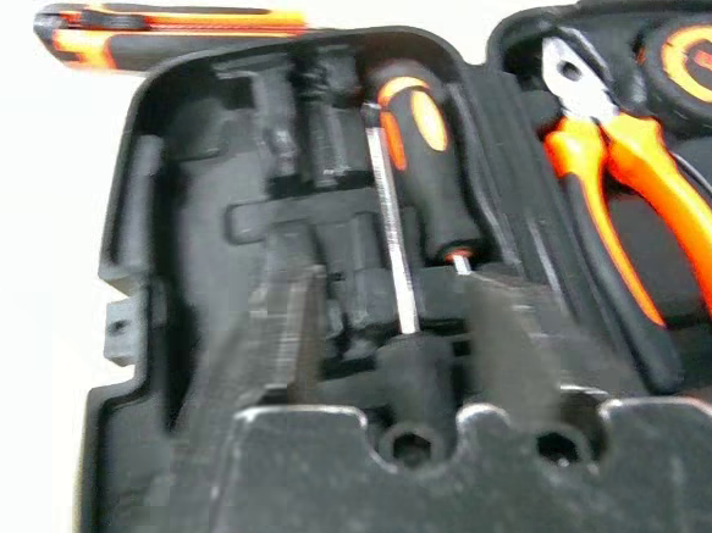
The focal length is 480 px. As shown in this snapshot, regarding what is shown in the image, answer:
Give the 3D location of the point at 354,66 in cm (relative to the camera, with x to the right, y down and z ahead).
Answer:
(0.0, -8.4, 20.3)

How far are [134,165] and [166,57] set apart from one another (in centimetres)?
8.0

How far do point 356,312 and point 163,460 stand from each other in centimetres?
6.9

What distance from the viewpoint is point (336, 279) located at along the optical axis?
16.0 centimetres

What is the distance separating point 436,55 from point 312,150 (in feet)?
0.218

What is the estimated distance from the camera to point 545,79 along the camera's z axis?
0.193m

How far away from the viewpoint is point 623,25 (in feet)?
0.677

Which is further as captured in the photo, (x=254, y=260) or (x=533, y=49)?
(x=533, y=49)

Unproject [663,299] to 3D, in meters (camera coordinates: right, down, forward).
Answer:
(0.101, 0.011, 0.156)

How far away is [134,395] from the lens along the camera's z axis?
14.0 cm

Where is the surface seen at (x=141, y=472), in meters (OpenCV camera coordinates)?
(-0.059, 0.057, 0.133)

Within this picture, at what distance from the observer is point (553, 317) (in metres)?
0.064

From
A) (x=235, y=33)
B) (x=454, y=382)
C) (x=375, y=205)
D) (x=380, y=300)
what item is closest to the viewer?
(x=454, y=382)

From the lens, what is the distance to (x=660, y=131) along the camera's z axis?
184 millimetres

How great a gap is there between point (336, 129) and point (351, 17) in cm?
9.3

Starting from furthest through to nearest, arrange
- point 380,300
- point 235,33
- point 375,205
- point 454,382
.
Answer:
1. point 235,33
2. point 375,205
3. point 380,300
4. point 454,382

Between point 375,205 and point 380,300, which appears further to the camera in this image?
point 375,205

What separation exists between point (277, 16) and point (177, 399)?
0.188 meters

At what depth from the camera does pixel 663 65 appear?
19.2cm

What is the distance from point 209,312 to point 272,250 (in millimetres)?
33

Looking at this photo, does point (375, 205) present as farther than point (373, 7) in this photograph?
No

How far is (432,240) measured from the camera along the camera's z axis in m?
0.163

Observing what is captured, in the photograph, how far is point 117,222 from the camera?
0.544 ft
